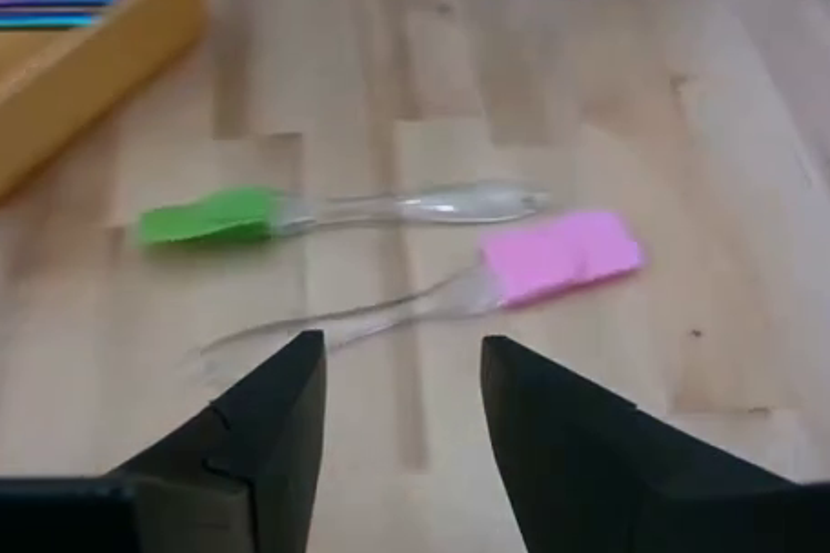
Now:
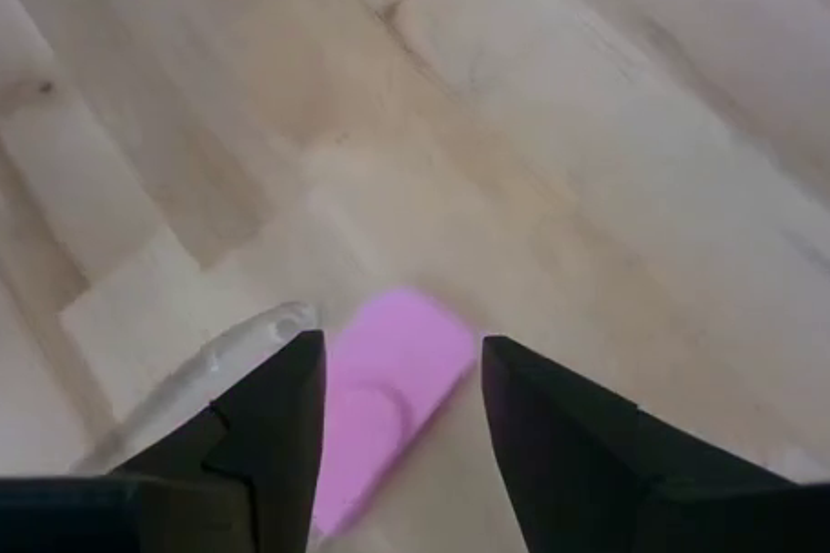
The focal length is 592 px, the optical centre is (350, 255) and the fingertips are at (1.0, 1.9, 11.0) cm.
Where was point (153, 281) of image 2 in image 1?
[460, 137]
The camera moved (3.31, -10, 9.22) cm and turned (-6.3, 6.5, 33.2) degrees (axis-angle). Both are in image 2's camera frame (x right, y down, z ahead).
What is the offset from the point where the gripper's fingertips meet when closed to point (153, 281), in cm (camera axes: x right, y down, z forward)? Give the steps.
Same point in image 1: (460, 137)
Lens distortion: small
Corrected for the turn = (460, 137) rotated by (6.3, -6.5, -33.2) degrees = (295, 49)
Shift in y = 49 - 281 = -232 px
Pixels from centre = 49 - 255 = -206 px
Depth = (focal length * move down - pixels from centre * move ahead) / shift = (592 * (-10) - (-206) * 9.22) / (-232) = (-5920 - (-1899.32)) / (-232) = -4020.68 / (-232) = 17.3 cm
Right of the camera = (x - centre x) * depth / focal length = (153 - 350) * 17.3 / 592 = -5.8 cm
Down from the camera = (y - centre y) * depth / focal length = (281 - 255) * 17.3 / 592 = 0.8 cm
Offset = (right, down, depth) - fingertips = (-5.8, 0.8, 17.3) - (1.0, 1.9, 11.0) = (-6.8, -1.1, 6.3) cm
Between the fingers? no
